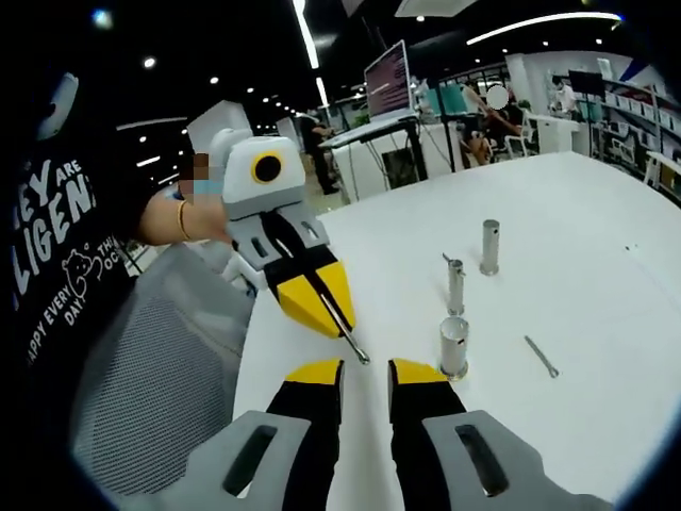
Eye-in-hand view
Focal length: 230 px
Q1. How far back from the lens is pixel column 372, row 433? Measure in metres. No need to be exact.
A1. 0.14 m.

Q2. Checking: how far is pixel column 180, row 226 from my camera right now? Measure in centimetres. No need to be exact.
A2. 25 cm.

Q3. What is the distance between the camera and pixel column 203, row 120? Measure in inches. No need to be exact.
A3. 110 in.

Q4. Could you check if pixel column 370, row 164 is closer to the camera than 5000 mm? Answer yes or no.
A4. Yes.

